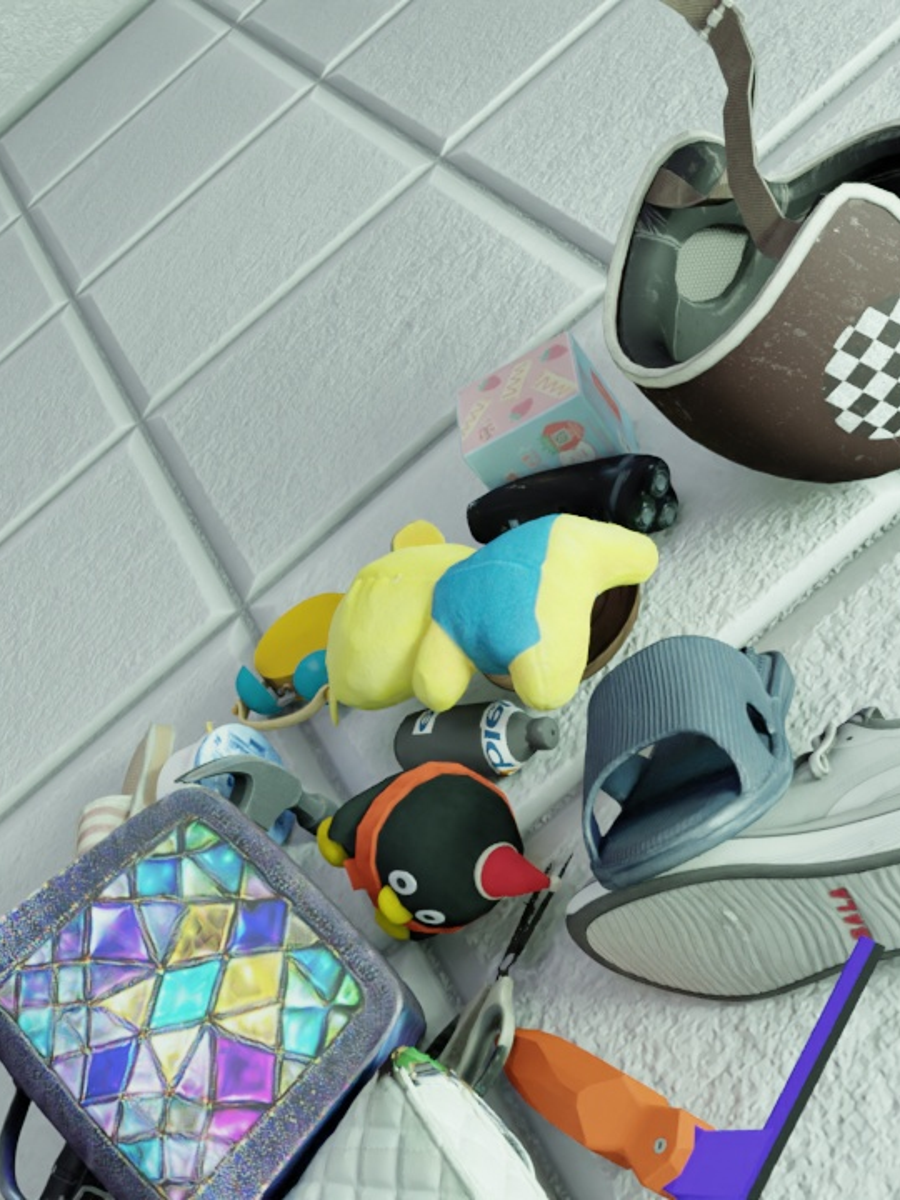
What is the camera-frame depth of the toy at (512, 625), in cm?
94.4
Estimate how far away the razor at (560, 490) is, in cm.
100.7
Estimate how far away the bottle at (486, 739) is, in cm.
94.3
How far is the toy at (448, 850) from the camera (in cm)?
85.8
